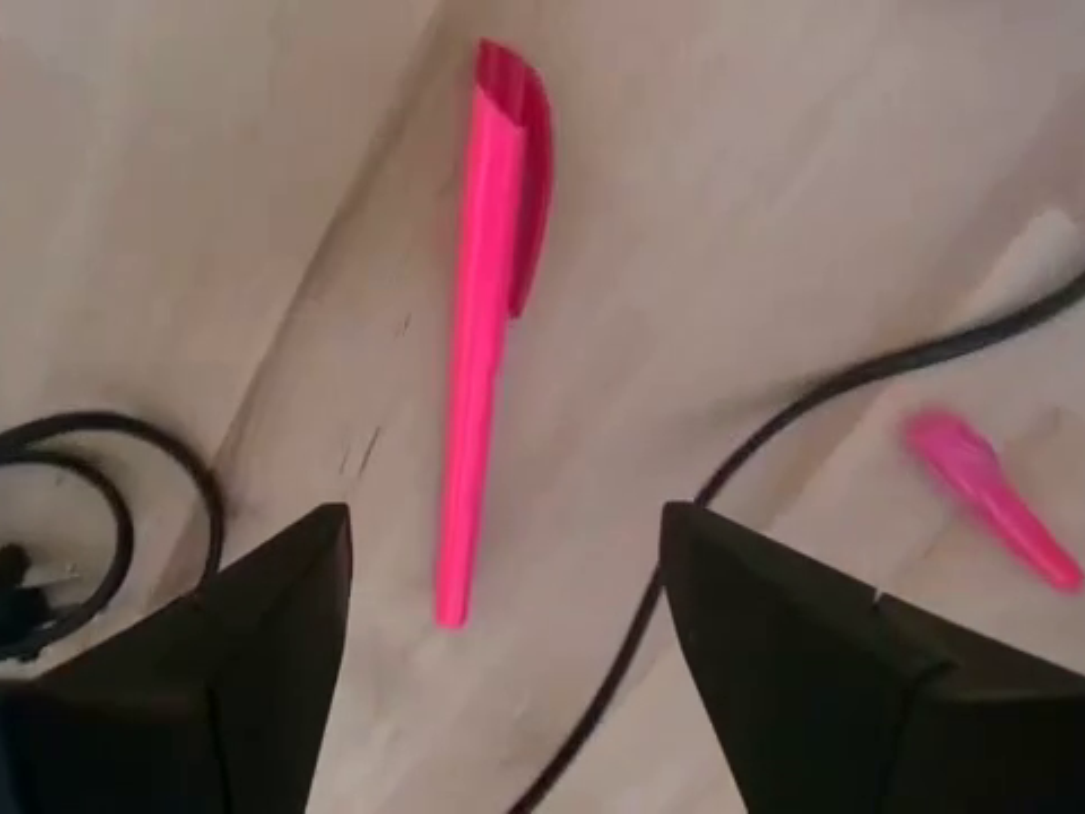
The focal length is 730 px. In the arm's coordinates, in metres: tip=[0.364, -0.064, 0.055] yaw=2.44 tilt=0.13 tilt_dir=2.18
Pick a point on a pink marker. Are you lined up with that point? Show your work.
Pink marker: at (487, 317)
Spot straight below the gripper: (459, 399)
Error right in the picture ≈ 0.006 m
Error up in the picture ≈ 0.019 m
Picture right, in the arm's axes = (cos(yaw), sin(yaw)) = (cos(2.44), sin(2.44)) = (-0.764, 0.645)
Picture up, in the arm's axes = (-sin(yaw), cos(yaw)) = (-0.645, -0.764)
Move = error right × picture right + error up × picture up = 0.006 × (-0.764, 0.645) + 0.019 × (-0.645, -0.764) = (-0.017, -0.011) m
Target = tip + move = (0.364, -0.064) + (-0.017, -0.011) = (0.347, -0.075) m
Distance to move = √((-0.017)² + (-0.011)²) = 0.02025 m
Lined up (within 0.02 m)? 0.02025 ≥ 0.02, so no
